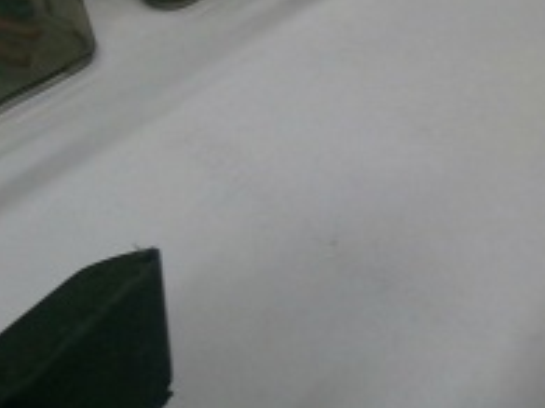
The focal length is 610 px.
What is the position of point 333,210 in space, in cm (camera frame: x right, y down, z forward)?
(1.7, 0.2, 16.1)

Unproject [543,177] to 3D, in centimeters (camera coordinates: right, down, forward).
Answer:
(7.9, -0.8, 16.7)

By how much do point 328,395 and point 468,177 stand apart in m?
0.077

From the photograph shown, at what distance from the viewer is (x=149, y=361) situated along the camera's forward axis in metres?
0.087

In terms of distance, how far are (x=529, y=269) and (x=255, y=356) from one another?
0.237 feet

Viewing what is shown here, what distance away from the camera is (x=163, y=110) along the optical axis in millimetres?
188

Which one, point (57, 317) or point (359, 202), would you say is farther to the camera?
point (359, 202)

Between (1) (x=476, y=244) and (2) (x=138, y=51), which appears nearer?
(1) (x=476, y=244)

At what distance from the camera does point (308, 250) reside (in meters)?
0.153

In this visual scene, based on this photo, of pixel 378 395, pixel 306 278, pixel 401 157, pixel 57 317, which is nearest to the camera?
pixel 57 317

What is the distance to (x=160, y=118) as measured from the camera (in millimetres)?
185

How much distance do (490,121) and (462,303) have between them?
0.068 metres

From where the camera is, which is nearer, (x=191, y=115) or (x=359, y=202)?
(x=359, y=202)

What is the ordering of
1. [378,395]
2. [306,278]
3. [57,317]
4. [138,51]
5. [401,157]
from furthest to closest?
[138,51] > [401,157] > [306,278] > [378,395] > [57,317]

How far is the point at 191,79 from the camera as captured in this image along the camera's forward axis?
0.643ft

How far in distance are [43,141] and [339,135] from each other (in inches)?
3.23

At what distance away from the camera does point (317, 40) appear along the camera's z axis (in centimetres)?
20.9

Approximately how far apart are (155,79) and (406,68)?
3.13 inches

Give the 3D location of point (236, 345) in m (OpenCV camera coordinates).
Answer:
(-0.008, 0.031, 0.136)

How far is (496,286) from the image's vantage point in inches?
5.67

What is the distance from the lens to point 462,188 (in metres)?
0.165

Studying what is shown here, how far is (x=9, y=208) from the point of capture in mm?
165

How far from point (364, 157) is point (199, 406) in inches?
3.26
